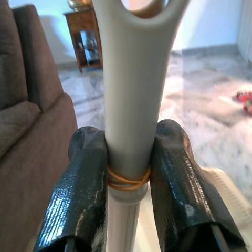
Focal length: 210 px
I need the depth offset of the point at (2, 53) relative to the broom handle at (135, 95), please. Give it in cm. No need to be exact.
The point at (2, 53) sits deeper in the scene than the broom handle at (135, 95), by 68 cm.

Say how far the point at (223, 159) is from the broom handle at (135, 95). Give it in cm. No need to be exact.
The estimated distance from the broom handle at (135, 95) to the point at (223, 159) is 122 cm.

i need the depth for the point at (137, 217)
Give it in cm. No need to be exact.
The photo places the point at (137, 217) at a depth of 12 cm.

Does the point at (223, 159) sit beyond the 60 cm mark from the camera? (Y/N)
Y

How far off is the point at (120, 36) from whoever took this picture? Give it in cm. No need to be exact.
From the viewpoint of this photo, the point at (120, 36) is 6 cm away.

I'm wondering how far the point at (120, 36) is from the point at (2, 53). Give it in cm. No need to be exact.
The segment joining the point at (2, 53) and the point at (120, 36) has a length of 86 cm.

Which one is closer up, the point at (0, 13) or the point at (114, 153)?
Between the point at (0, 13) and the point at (114, 153), the one more in the foreground is the point at (114, 153).

